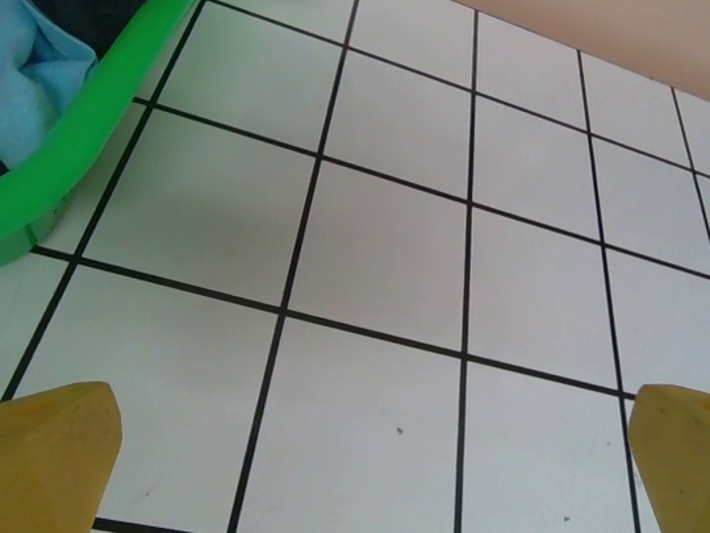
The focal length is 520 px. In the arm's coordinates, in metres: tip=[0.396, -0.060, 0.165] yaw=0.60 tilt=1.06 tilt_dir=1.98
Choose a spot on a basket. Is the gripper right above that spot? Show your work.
Basket: pixel (69, 165)
Where the gripper would land: (252, 487)
Gap right in the image ≈ -0.080 m
Gap up in the image ≈ 0.079 m
Image right, in the arm's axes = (cos(yaw), sin(yaw)) = (cos(0.60), sin(0.60)) = (0.825, 0.565)
Image up, in the arm's axes = (-sin(yaw), cos(yaw)) = (-0.565, 0.825)
Move = gap right × image right + gap up × image up = -0.080 × (0.825, 0.565) + 0.079 × (-0.565, 0.825) = (-0.111, 0.020) m
Goal = tip + move = (0.396, -0.060) + (-0.111, 0.020) = (0.285, -0.040) m
Distance to move = √((-0.111)² + 0.020²) = 0.113 m
Lined up (within 0.02 m)? 0.113 ≥ 0.02, so no
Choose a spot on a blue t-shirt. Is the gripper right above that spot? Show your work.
Blue t-shirt: pixel (1, 46)
Where the gripper would land: (252, 487)
Gap right in the image ≈ -0.116 m
Gap up in the image ≈ 0.126 m
Image right, in the arm's axes = (cos(yaw), sin(yaw)) = (cos(0.60), sin(0.60)) = (0.825, 0.565)
Image up, in the arm's axes = (-sin(yaw), cos(yaw)) = (-0.565, 0.825)
Move = gap right × image right + gap up × image up = -0.116 × (0.825, 0.565) + 0.126 × (-0.565, 0.825) = (-0.167, 0.038) m
Goal = tip + move = (0.396, -0.060) + (-0.167, 0.038) = (0.229, -0.022) m
Distance to move = √((-0.167)² + 0.038²) = 0.171 m
Lined up (within 0.02 m)? 0.171 ≥ 0.02, so no
